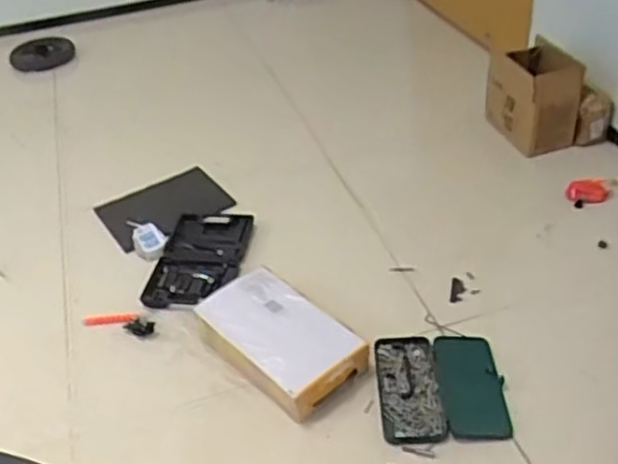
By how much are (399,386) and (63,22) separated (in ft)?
6.238

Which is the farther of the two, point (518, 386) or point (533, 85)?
point (533, 85)

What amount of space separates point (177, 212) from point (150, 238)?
15.4cm

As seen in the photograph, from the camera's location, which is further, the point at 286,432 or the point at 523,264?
the point at 523,264

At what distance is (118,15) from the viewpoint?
2.560 m

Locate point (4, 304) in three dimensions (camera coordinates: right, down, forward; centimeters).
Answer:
(-72.9, 17.3, 163.2)

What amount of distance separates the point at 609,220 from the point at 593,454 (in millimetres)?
694

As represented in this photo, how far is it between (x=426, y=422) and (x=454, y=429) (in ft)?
0.174

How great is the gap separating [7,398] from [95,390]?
193mm

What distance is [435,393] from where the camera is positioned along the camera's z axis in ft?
4.438

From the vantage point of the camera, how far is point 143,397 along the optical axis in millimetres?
1422

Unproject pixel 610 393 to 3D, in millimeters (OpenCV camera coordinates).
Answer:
(582, 312, 1334)

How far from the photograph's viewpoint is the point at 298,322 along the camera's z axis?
56.45 inches

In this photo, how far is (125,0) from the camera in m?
2.444

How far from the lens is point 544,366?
4.605 ft

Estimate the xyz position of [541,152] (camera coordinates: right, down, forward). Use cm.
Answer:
(68.3, -23.5, 202.3)

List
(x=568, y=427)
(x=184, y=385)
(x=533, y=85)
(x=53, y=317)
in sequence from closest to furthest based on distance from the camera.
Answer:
(x=568, y=427) → (x=184, y=385) → (x=53, y=317) → (x=533, y=85)

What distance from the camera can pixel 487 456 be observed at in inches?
49.42

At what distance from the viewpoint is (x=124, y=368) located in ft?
4.866

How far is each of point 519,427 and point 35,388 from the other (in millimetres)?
995

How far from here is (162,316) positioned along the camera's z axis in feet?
5.129

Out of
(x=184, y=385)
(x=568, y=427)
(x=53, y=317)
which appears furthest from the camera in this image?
(x=53, y=317)

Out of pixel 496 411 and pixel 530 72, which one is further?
pixel 530 72
